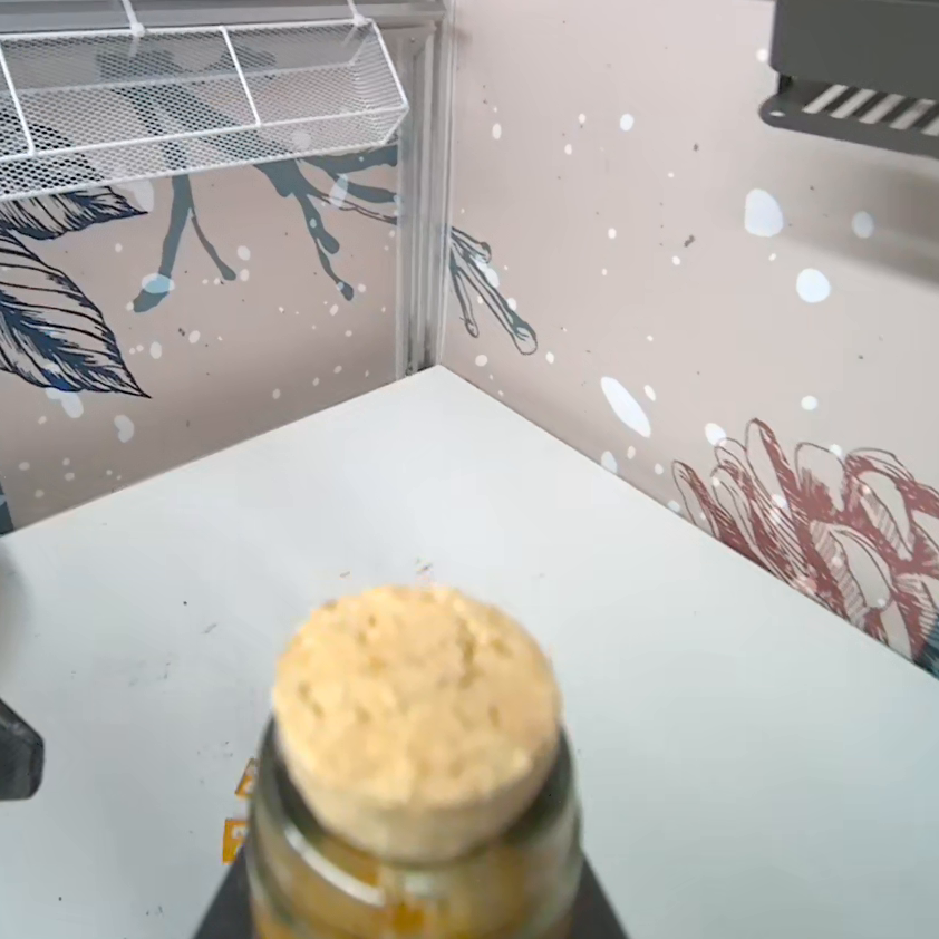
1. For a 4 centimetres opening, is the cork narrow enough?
yes
